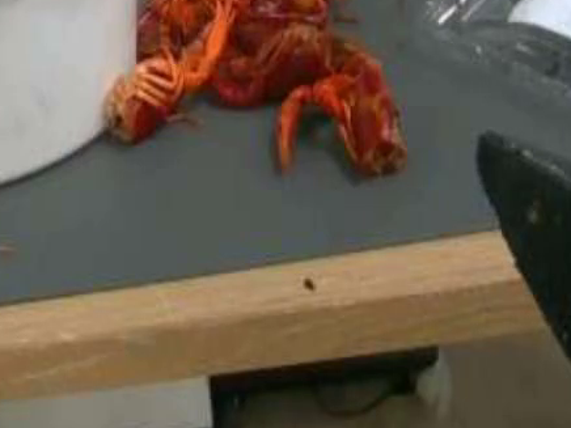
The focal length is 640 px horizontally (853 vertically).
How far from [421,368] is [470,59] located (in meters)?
0.929

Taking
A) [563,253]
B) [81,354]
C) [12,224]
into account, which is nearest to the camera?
[563,253]

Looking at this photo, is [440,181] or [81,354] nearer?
[81,354]

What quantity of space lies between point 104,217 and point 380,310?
0.137 metres

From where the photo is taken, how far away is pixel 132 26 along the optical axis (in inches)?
14.78

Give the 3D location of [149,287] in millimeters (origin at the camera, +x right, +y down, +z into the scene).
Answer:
(-59, 25, 277)

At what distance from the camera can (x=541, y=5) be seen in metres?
0.403

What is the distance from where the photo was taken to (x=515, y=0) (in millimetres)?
424

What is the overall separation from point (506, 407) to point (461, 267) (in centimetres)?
107.9

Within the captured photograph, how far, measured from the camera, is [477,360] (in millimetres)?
1368

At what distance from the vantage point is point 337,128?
1.198 feet

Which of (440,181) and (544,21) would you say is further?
(544,21)

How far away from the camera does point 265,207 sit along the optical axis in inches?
12.41

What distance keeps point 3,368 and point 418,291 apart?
0.559 ft

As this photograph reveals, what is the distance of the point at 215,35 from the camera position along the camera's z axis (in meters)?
0.404

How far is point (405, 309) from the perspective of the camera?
10.74 inches

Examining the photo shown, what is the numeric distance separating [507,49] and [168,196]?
213 millimetres

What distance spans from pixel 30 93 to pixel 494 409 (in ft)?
3.692

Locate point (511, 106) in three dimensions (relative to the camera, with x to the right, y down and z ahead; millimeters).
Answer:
(119, -45, 375)

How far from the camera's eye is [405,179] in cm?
32.7

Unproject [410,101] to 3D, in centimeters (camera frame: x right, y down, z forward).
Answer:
(6.9, -4.9, 38.7)

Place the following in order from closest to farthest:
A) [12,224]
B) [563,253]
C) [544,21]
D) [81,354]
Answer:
[563,253] < [81,354] < [12,224] < [544,21]
